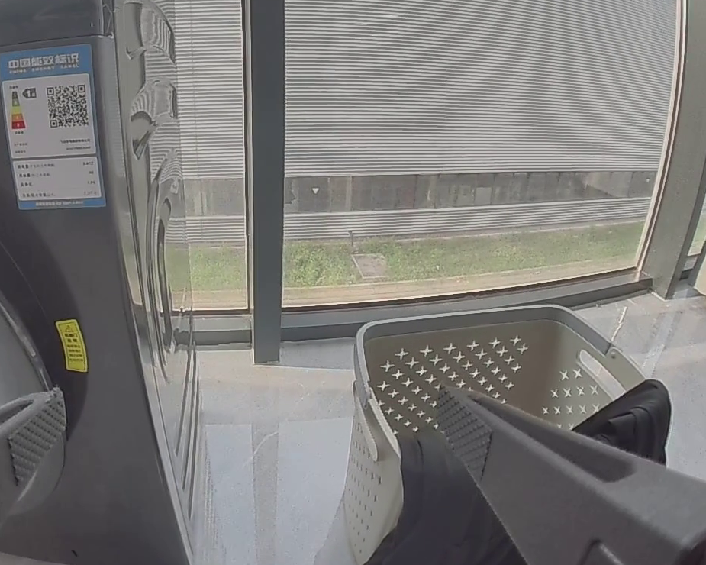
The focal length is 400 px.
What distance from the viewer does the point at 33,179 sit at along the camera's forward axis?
19.8cm

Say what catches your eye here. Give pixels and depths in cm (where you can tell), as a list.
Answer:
- basket [488, 360]: 67.1 cm
- garment [442, 542]

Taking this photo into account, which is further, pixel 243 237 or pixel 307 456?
pixel 243 237

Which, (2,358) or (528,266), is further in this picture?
(528,266)

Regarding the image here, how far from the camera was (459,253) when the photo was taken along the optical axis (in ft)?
3.88

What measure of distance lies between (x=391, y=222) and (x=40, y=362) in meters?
0.93

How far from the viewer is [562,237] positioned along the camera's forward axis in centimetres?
129.1

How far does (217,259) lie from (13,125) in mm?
801

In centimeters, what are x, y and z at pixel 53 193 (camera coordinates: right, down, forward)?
(-19.5, -5.2, 20.8)

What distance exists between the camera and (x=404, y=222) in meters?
1.08

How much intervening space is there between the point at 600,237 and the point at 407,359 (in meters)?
1.11

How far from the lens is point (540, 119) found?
1.05 metres

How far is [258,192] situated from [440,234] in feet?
1.87

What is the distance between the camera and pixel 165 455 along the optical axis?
384mm

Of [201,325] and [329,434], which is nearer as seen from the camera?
[329,434]

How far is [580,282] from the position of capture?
138.1 cm

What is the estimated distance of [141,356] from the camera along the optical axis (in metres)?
0.30

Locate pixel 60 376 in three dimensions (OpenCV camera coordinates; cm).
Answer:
(-23.9, 9.2, 28.0)
